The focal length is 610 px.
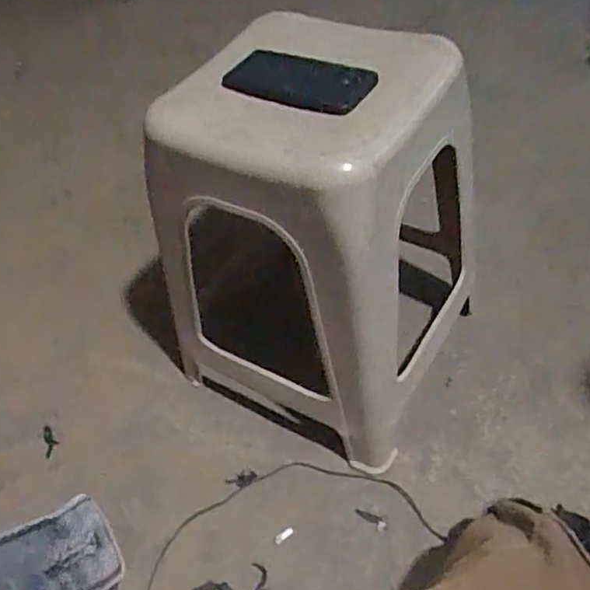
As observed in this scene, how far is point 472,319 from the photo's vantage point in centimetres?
99.8

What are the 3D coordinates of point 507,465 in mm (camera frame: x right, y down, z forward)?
(288, 231, 824)

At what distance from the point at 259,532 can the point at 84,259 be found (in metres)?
0.668

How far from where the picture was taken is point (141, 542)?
0.800 meters

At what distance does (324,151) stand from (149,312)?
574 millimetres

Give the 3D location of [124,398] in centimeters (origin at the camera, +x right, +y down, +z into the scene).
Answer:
(-26.6, 16.2, 94.6)

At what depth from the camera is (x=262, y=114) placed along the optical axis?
0.635 m

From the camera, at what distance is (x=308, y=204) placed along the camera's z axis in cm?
58.4

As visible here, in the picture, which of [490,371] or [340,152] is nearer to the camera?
[340,152]

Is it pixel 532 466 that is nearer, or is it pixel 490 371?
pixel 532 466

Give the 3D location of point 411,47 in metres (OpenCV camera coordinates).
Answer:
(0.126, -0.267, 0.669)

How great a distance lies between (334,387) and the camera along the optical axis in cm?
75.0

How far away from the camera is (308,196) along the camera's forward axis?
1.881 ft

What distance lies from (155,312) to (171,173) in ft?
1.439

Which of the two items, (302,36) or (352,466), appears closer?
(302,36)

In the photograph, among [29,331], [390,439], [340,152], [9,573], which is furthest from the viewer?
[29,331]

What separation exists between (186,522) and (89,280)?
53.3cm

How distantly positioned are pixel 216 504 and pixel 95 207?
0.731 m

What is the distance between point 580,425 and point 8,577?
828 millimetres

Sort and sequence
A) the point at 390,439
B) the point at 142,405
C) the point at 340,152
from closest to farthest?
1. the point at 340,152
2. the point at 390,439
3. the point at 142,405

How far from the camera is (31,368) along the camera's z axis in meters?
1.023

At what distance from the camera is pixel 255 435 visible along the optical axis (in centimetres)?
89.4

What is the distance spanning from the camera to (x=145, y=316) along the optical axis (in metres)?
1.053
